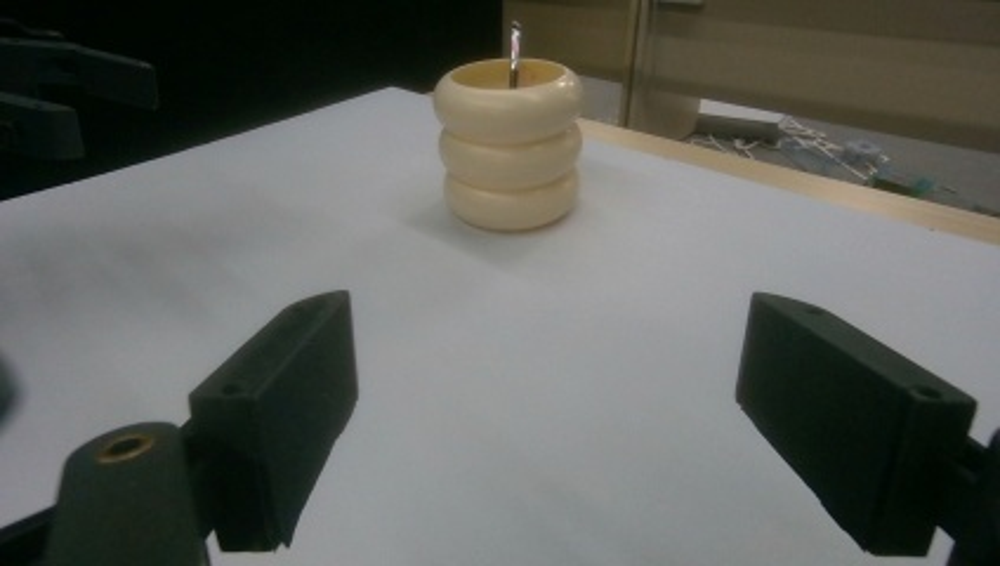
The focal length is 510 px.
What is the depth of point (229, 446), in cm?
6.7
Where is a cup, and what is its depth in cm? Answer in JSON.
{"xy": [512, 140], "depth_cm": 32.7}
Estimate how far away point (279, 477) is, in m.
0.071
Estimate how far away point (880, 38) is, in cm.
135.4
